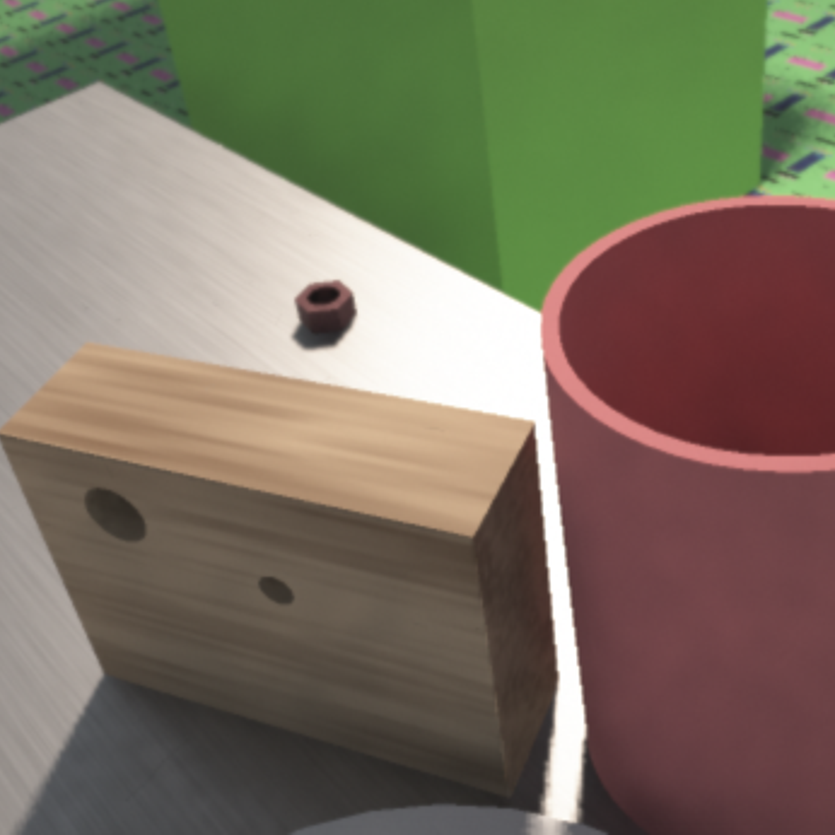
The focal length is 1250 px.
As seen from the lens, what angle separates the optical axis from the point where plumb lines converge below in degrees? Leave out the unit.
51

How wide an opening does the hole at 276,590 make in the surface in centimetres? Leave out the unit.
0.9

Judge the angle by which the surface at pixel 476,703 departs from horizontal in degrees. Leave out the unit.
90

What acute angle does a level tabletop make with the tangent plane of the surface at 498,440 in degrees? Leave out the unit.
0

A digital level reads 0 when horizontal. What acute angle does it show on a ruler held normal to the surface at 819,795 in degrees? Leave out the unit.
2

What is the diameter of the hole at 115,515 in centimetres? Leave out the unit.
1.7

